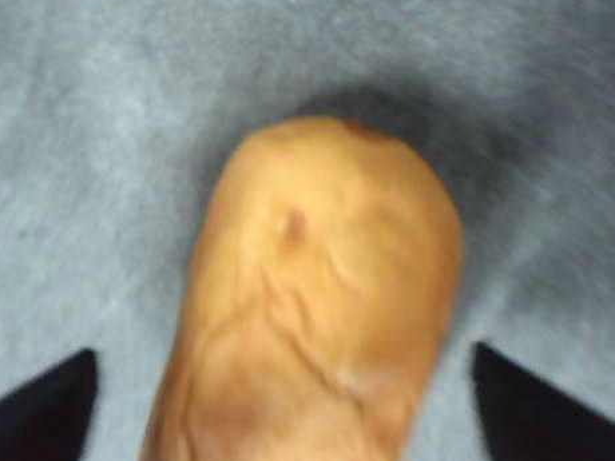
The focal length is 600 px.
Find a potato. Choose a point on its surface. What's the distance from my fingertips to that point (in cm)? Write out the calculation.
Where the fingertips would meet: at (288, 365), depth: about 12.3 cm
Potato: at (324, 266), depth: about 9.4 cm
Ahead = object depth - fingertip depth = 9.4 - 12.3 = -2.9 cm
Right of the fingertips: about 0.5 cm
Down from the fingertips: about -2.3 cm
Total distance = sqrt(ahead^2 + right^2 + down^2) = sqrt((-2.9)^2 + 0.5^2 + (-2.3)^2) = 3.7 cm
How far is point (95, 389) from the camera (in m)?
0.118
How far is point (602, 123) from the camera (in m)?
0.123
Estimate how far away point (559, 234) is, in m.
0.131
